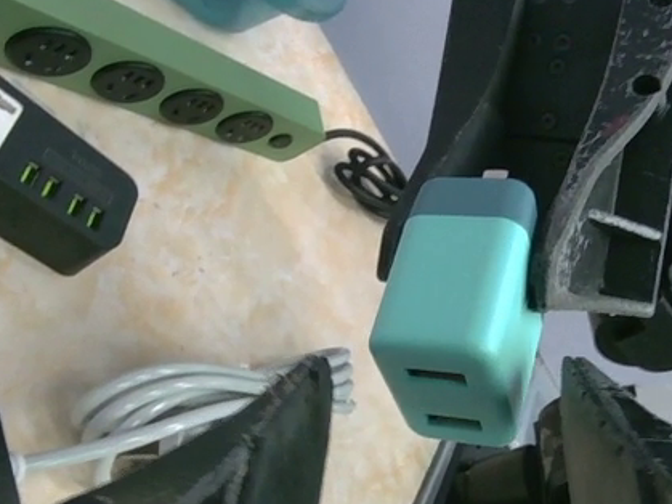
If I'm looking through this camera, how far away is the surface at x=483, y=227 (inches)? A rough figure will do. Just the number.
5
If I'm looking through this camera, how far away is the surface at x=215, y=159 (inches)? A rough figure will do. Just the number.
19
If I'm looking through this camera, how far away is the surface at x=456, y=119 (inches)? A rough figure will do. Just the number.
7
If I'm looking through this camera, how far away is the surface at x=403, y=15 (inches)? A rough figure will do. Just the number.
29
